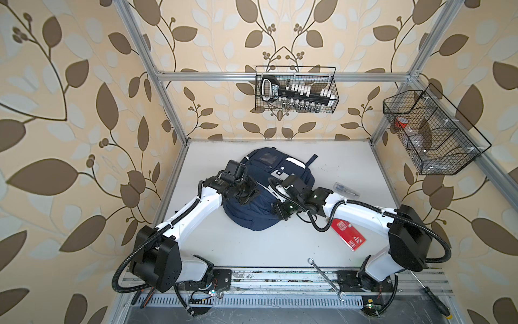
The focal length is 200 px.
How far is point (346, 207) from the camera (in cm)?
53.8
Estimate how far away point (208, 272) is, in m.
0.662
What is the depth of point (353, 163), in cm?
111.6
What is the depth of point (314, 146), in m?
1.212
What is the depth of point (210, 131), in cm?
121.8
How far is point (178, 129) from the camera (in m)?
1.194
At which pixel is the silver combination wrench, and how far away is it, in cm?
(311, 261), 79.9 cm
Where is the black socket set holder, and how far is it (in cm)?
(271, 90), 87.6 cm
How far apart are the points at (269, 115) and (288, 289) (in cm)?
83.5
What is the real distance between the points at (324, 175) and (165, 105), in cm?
92.4
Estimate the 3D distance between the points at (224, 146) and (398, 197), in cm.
100.8
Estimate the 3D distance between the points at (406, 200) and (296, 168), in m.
0.570
